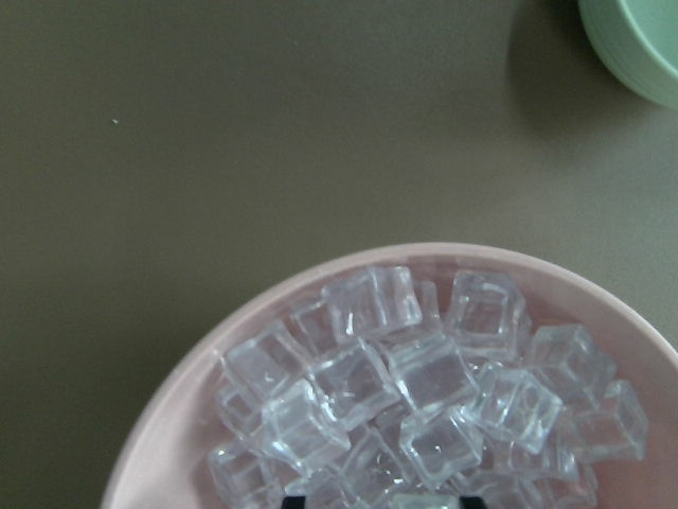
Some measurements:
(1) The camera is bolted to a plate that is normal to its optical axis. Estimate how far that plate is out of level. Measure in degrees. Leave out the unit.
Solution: 5
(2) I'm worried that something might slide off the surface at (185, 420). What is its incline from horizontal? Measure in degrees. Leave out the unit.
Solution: 33
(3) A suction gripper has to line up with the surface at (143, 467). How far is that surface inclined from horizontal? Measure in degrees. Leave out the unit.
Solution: 56
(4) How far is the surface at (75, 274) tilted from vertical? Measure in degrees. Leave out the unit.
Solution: 90
